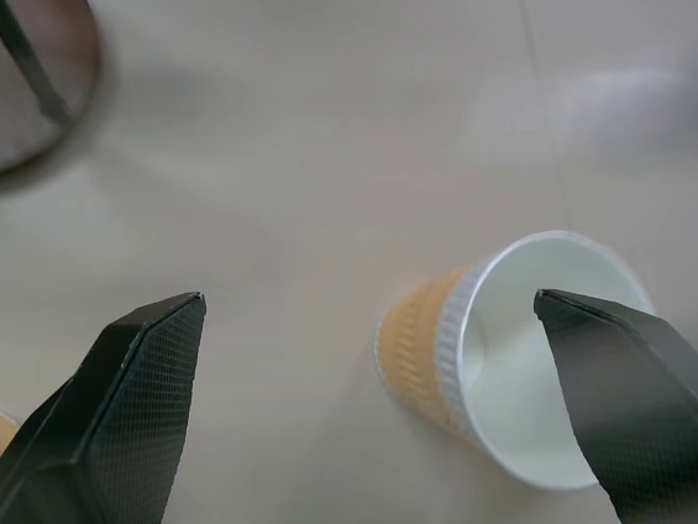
Depth-wise, of the point at x=405, y=444 and the point at x=53, y=195, the nearer is the point at x=53, y=195.
Measured from the camera, the point at x=79, y=156 is 0.189 m away.
The distance between the lens and the point at x=151, y=511 is 0.069 m.
Of the point at x=82, y=15 and the point at x=556, y=140, the more distant from the viewpoint is the point at x=556, y=140.
The point at x=415, y=393 is at a depth of 0.186 m.
